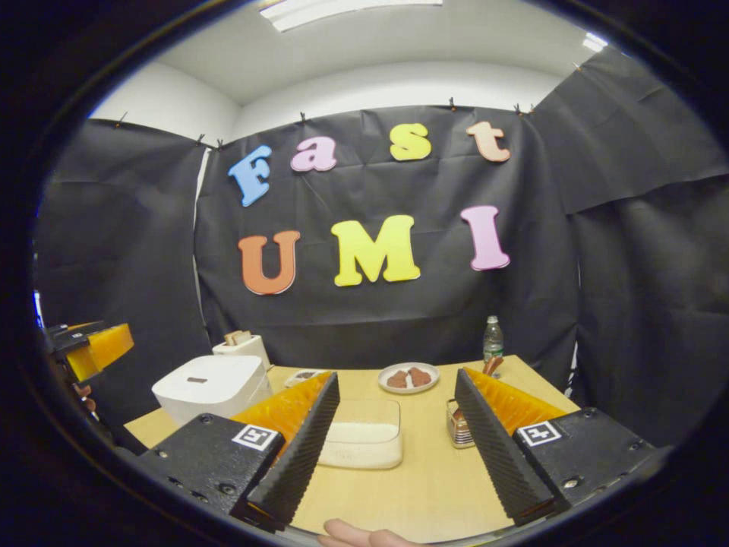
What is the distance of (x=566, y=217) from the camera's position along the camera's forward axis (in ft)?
2.723

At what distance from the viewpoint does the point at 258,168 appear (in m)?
1.065

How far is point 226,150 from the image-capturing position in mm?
1086

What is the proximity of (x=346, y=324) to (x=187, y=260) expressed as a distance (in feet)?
2.816

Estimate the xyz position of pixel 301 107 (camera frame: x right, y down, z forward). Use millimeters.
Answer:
(-553, -1484, 1461)

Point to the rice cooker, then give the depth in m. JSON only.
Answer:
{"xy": [208, 388], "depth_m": 0.331}

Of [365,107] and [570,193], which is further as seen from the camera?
[365,107]

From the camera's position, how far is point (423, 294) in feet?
3.145

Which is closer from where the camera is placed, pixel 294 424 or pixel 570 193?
pixel 294 424

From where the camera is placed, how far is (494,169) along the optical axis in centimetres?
92.8

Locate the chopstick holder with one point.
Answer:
(461, 425)

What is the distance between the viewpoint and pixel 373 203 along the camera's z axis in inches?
39.93

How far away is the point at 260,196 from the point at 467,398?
1.221m

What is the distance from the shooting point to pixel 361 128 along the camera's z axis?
1.013 m

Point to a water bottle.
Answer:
(490, 339)

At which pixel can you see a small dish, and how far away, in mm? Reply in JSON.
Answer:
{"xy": [301, 374], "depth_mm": 812}

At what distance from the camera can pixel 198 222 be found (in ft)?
3.423

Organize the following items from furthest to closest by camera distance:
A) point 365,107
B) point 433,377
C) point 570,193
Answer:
point 365,107
point 570,193
point 433,377

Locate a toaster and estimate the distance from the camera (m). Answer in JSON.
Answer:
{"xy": [239, 349], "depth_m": 0.721}

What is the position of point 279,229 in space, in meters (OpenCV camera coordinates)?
(-0.393, -0.228, 1.054)

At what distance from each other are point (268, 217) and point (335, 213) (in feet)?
1.069

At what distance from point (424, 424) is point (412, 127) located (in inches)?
52.67
